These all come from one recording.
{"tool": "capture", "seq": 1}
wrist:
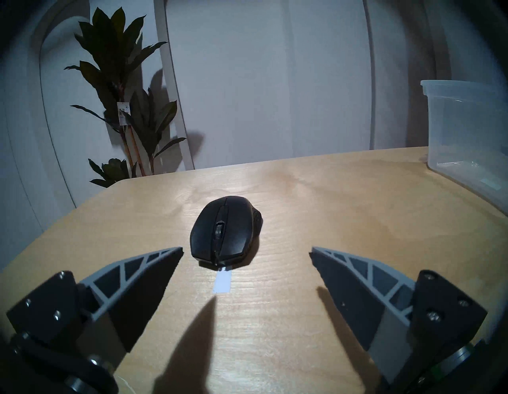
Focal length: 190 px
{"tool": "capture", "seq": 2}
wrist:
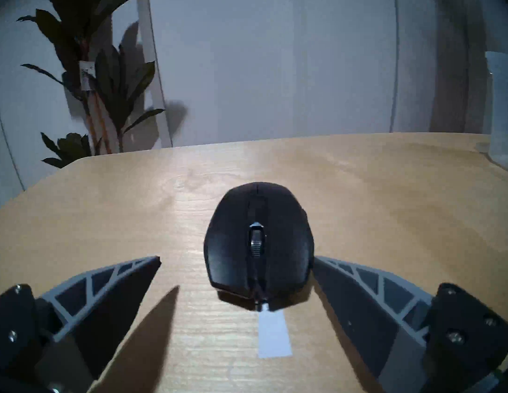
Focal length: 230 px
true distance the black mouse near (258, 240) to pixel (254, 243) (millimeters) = 2
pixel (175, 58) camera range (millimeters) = 1200
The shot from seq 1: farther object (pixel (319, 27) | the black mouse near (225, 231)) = pixel (319, 27)
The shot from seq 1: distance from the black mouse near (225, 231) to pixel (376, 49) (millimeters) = 1802
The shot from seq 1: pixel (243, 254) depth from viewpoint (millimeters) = 166
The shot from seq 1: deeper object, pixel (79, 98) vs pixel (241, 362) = pixel (79, 98)
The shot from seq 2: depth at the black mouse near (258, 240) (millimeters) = 116
